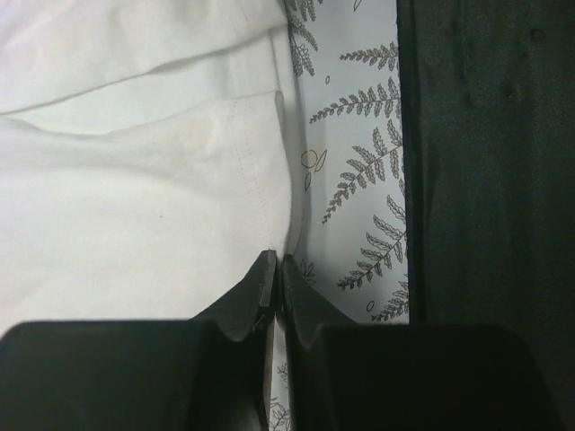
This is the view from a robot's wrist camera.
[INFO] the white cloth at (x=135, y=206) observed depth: 17 cm.
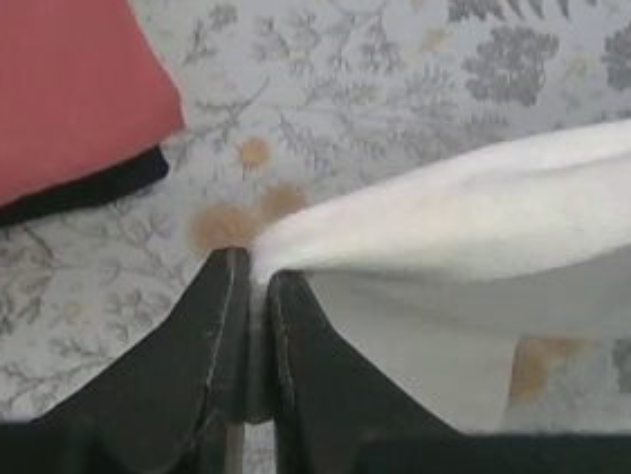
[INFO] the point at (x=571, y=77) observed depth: 58 cm.
